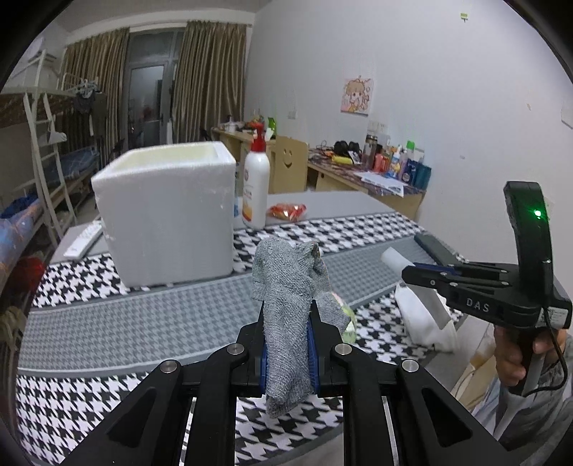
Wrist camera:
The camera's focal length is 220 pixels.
<question>How much depth separates pixel 359,312 from pixel 151,141? Roughly is fine.</question>
<answer>102 in.</answer>
<question>Where along the depth axis is pixel 229,329, counting from the camera? Roughly is fine.</question>
<answer>9 in.</answer>
<question>which one is more distant pixel 147,363 or pixel 447,194</question>
<answer>Pixel 447,194.</answer>
<question>Looking at this photo, what's the depth of pixel 427,181? Roughly is fine.</question>
<answer>42 in.</answer>
<question>What's the spatial distance between pixel 427,181 and pixel 192,315? Roughly is fine.</question>
<answer>52 in.</answer>
<question>Camera-to-pixel 192,315 range? Roughly is fine.</question>
<answer>9 in.</answer>
